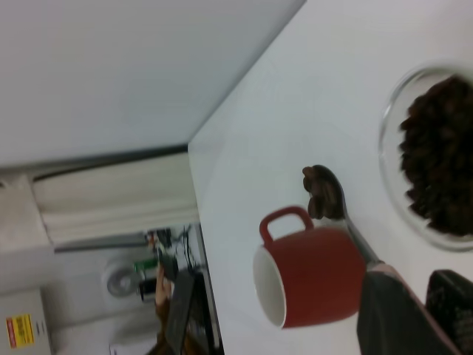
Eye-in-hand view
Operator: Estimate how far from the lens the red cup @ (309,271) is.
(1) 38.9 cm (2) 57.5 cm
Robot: (1) 38.9 cm
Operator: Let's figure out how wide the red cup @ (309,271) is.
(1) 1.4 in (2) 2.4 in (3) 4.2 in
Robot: (3) 4.2 in
